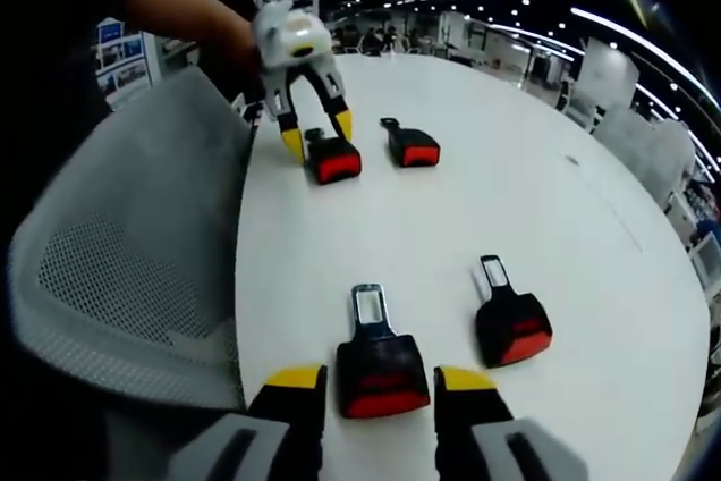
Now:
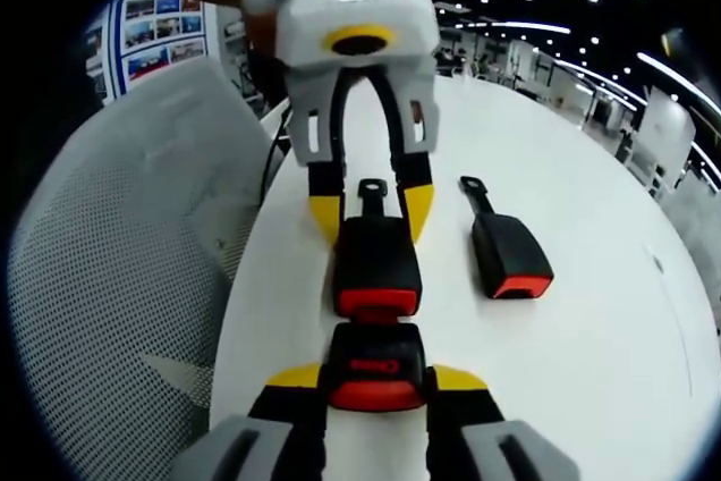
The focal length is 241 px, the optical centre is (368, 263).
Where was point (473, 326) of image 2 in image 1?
[394, 180]
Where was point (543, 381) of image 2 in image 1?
[453, 204]
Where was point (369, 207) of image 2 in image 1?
[320, 141]
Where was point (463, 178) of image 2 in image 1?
[382, 119]
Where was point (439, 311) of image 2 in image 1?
[373, 181]
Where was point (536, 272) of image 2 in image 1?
[424, 143]
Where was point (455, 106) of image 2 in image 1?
[380, 78]
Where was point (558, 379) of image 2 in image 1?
[465, 203]
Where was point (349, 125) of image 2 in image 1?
[297, 104]
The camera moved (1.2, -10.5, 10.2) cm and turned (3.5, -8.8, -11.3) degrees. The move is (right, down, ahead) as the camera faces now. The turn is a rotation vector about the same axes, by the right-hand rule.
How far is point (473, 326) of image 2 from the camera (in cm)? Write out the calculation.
Same point in image 1: (394, 180)
Lens distortion: too large to triangulate
Depth by eye ≈ 14.5 cm
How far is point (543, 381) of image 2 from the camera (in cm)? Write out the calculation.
Same point in image 1: (453, 204)
Lens distortion: too large to triangulate
Depth by eye ≈ 11.5 cm
